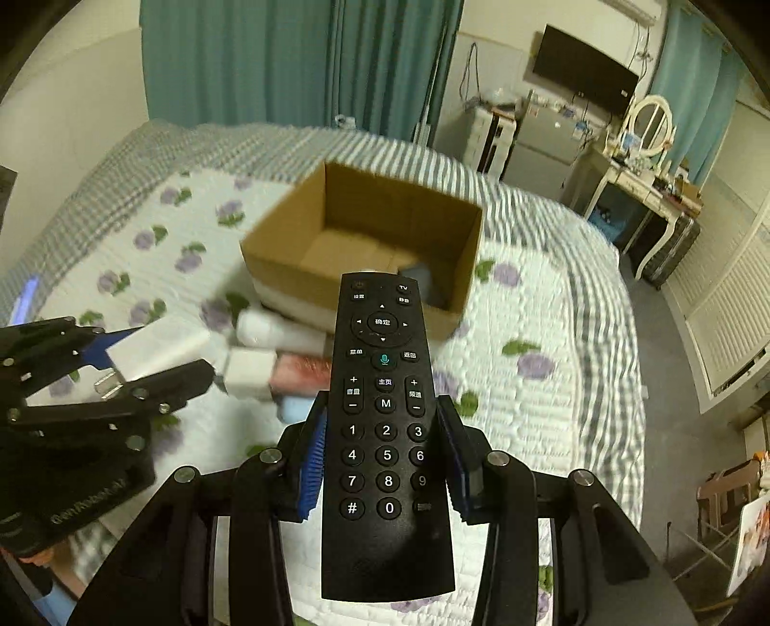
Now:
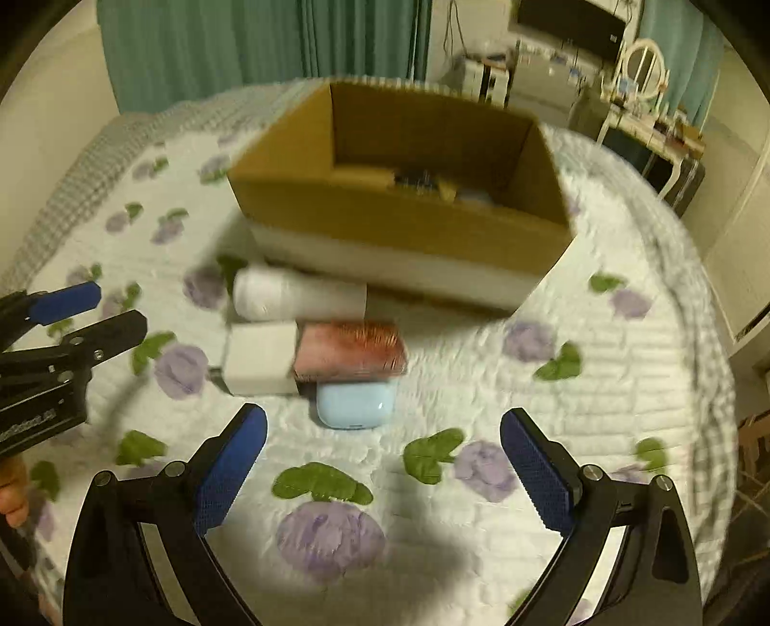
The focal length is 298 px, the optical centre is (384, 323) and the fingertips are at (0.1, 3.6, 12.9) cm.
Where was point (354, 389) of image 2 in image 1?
[306, 401]
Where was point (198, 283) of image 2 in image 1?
[211, 311]
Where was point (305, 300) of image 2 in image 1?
[284, 338]
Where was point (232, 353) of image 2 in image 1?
[231, 367]
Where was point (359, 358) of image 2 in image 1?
[312, 382]
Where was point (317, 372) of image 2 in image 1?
[285, 388]
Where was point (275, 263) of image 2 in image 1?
[267, 307]
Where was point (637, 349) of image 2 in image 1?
[529, 404]
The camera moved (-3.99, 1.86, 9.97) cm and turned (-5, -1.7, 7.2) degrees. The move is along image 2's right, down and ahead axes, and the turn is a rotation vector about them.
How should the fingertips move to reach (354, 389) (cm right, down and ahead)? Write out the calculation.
In image 1: (306, 401)
Lens distortion: too large to triangulate
Depth by eye ~ 18.3 cm
Right of the camera = (x - centre x) * depth / focal length = (354 - 384) * 18.3 / 298 = -1.8 cm
Down from the camera = (y - centre y) * depth / focal length = (389 - 323) * 18.3 / 298 = 4.1 cm
Offset = (right, down, depth) - fingertips = (-1.8, 4.1, 18.3) - (0.1, 3.6, 12.9) = (-1.9, 0.5, 5.4) cm
Between the fingers? no
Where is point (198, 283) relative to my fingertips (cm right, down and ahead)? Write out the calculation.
In image 1: (211, 311)
Lens distortion: too large to triangulate
Depth by eye ~ 22.8 cm
Right of the camera ~ -16.7 cm
Down from the camera ~ -3.6 cm
Offset = (right, down, depth) - fingertips = (-16.7, -3.6, 22.8) - (0.1, 3.6, 12.9) = (-16.8, -7.2, 9.9) cm
Between the fingers? no
